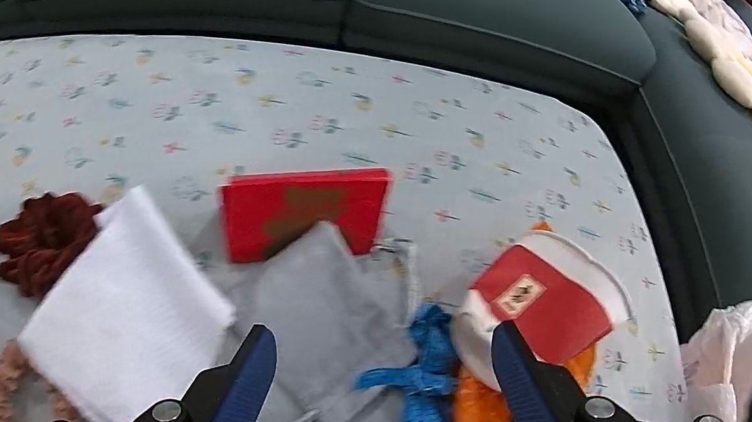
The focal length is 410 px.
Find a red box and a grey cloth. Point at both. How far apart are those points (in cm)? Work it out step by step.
Red box: pixel (266, 212), depth ≈ 21.3 cm
Grey cloth: pixel (325, 315), depth ≈ 22.0 cm
Offset across the image ≈ 6.4 cm
Depth offset = 22.0 - 21.3 = 0.7 cm
Distance = √(offset across the image² + depth offset²) = √(6.4² + 0.7²) = 6.4 cm
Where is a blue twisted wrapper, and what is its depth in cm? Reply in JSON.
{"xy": [430, 381], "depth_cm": 20.0}
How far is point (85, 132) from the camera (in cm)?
24.2
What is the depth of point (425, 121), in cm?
32.5
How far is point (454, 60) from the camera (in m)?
0.77
